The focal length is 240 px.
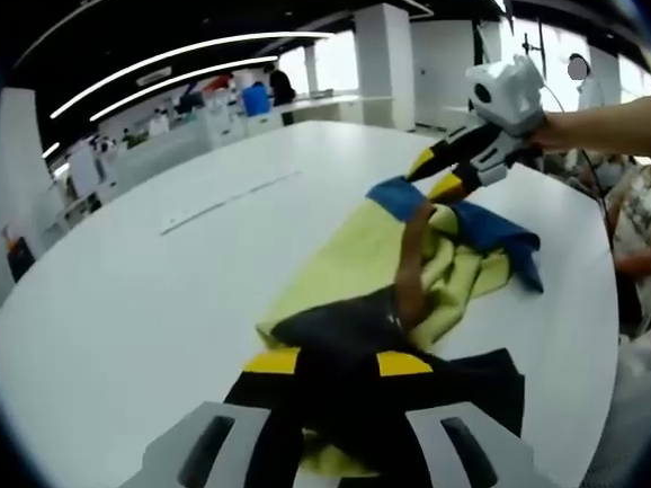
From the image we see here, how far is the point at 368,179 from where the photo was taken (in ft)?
1.272

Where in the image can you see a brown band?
[412, 266]

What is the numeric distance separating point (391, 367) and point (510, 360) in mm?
116

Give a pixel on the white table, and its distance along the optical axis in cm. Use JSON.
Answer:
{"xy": [134, 289], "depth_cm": 23.3}

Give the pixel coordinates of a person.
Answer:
[641, 210]

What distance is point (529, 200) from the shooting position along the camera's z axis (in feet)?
0.967

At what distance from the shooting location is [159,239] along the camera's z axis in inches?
12.78

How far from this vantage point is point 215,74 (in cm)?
455.9

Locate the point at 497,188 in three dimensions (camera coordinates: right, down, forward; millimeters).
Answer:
(299, -99, 332)

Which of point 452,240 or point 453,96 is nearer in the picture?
point 452,240

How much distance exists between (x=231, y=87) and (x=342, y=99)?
3.820 meters

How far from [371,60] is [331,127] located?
3946 mm

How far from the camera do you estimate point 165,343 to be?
6.68 inches

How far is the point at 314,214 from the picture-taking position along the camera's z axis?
313 mm

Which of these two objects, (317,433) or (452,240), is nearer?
(317,433)

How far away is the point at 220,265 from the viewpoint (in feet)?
0.826

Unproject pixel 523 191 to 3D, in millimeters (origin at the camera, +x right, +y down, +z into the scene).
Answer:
(363, -101, 322)

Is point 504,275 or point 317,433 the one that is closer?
point 317,433

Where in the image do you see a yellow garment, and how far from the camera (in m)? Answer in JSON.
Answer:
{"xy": [342, 255], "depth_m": 0.215}

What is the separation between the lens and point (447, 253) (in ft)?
0.646

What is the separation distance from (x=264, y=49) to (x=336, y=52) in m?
2.018
